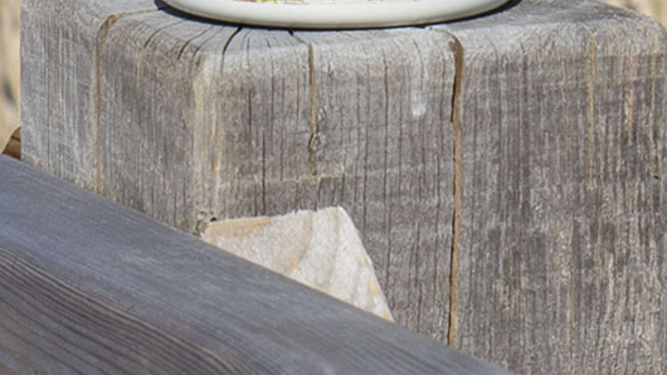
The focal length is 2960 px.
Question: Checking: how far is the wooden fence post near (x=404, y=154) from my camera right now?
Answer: 612 mm

